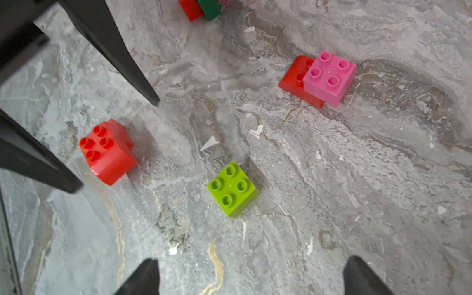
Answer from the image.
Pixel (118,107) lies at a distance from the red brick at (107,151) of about 8cm.
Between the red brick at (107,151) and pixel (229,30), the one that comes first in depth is the red brick at (107,151).
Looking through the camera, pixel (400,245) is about 20cm away.
